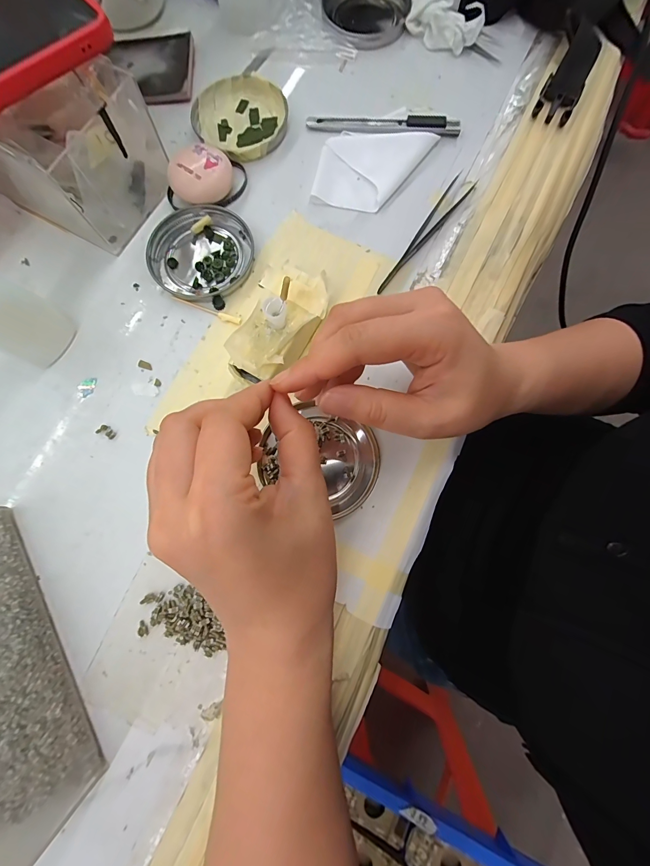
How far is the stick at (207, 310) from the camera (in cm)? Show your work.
Edge pixels: (175, 297), (241, 323)
True size parallel to the image plane ~ 5.3 cm
Size in pixels = sqrt((241 - 175)**2 + (323 - 297)**2) = 71 px
Focal length ~ 350 px
Depth = focal length * true size / size in pixels = 350 * 5.3 / 71 = 26.1 cm
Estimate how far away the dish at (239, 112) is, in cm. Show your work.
Edge pixels: (190, 117), (288, 117)
True size parallel to the image plane ~ 8.2 cm
Size in pixels = 288 - 190 = 98 px
Depth = focal length * true size / size in pixels = 350 * 8.2 / 98 = 29.3 cm
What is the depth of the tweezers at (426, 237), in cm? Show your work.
Edge pixels: (475, 183), (378, 289)
True size parallel to the image plane ~ 11.2 cm
Size in pixels = sqrt((475 - 378)**2 + (289 - 183)**2) = 144 px
Depth = focal length * true size / size in pixels = 350 * 11.2 / 144 = 27.2 cm
